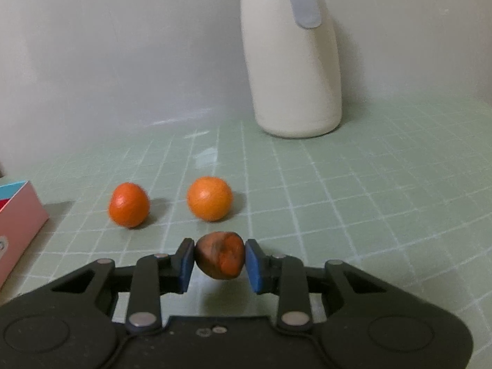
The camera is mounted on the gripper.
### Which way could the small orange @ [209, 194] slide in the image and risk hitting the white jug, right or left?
Right.

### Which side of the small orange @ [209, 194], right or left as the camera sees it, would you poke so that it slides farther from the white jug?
Right.

